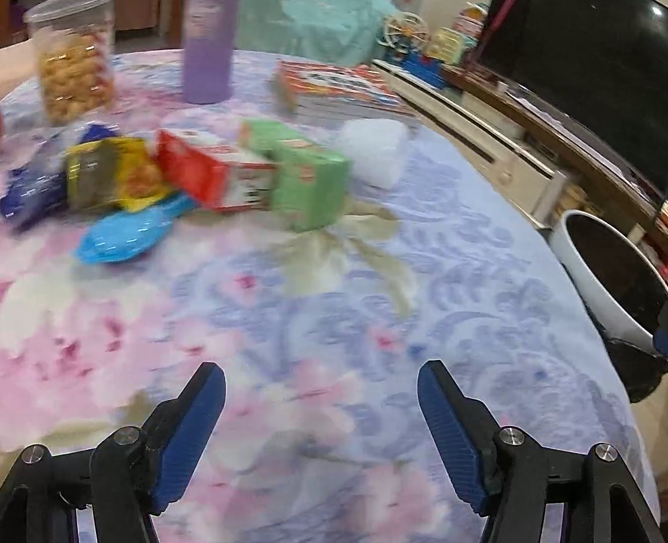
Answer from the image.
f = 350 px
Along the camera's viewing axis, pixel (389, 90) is 45.8 cm out.
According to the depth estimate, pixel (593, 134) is 103.7 cm from the camera.
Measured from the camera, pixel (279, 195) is 22.6 cm away.
